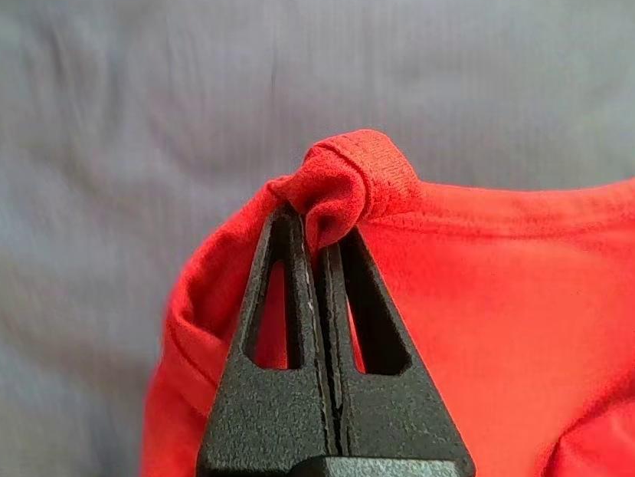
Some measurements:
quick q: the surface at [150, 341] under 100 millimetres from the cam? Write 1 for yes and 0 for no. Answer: 0
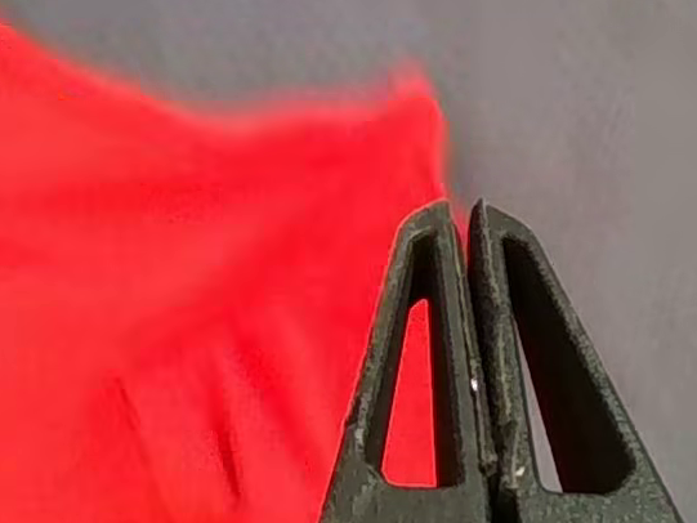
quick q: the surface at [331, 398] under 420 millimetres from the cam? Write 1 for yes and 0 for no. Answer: 1
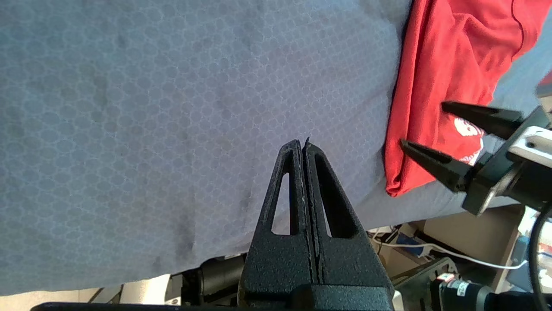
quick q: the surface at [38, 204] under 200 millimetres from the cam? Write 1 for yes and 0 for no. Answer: 1
